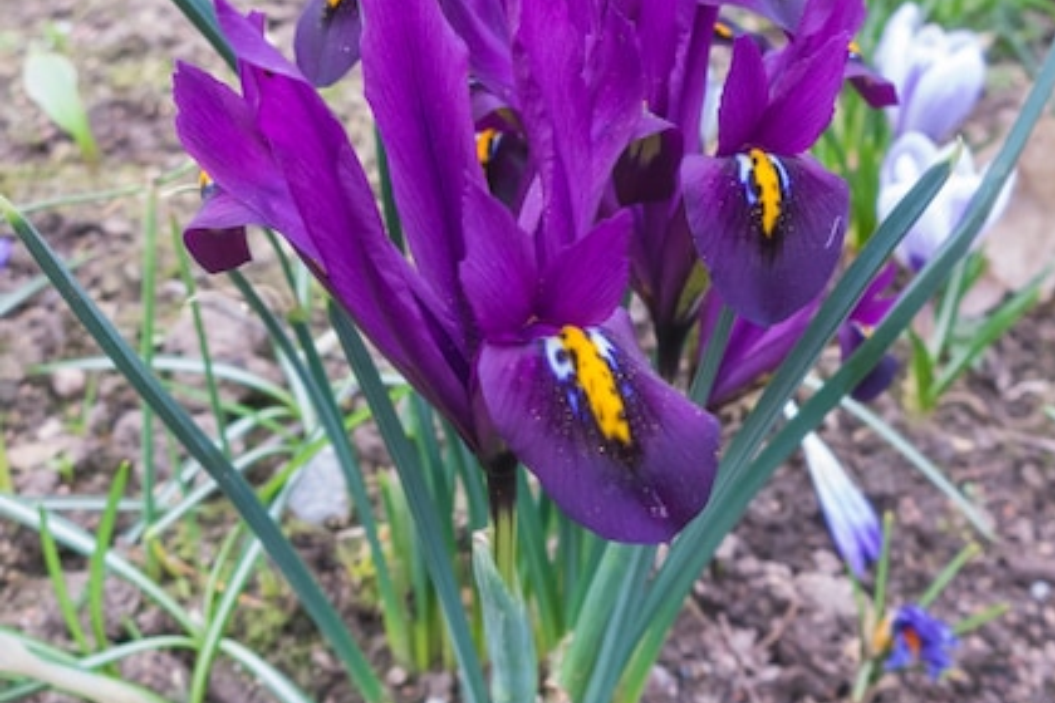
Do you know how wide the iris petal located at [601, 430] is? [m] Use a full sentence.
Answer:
The physical width of the iris petal located at [601, 430] comes out to 0.019 metres.
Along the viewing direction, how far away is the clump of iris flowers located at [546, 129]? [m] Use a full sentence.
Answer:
The clump of iris flowers located at [546, 129] appears at a camera distance of 0.227 metres.
